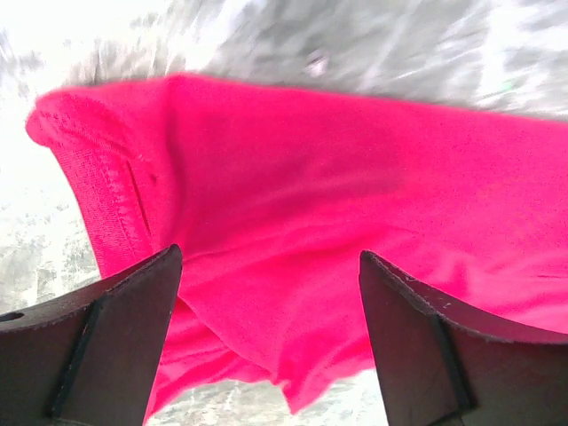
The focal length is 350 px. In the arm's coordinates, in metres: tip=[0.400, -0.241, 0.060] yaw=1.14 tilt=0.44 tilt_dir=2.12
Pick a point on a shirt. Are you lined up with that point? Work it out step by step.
Shirt: at (355, 160)
Going straight down, the gripper lands at: (253, 213)
Error right in the picture ≈ 0.055 m
Error up in the picture ≈ 0.025 m
Picture right, in the arm's axes = (cos(yaw), sin(yaw)) = (cos(1.14), sin(1.14)) = (0.418, 0.909)
Picture up, in the arm's axes = (-sin(yaw), cos(yaw)) = (-0.909, 0.418)
Move = error right * picture right + error up * picture up = 0.055 * (0.418, 0.909) + 0.025 * (-0.909, 0.418) = (0.000, 0.060) m
New position = tip + move = (0.400, -0.241) + (0.000, 0.060) = (0.400, -0.181) m
Length of the move = sqrt(0.000^2 + 0.060^2) = 0.060 m
Lined up (within 0.02 m)? 0.060 >= 0.02, so no
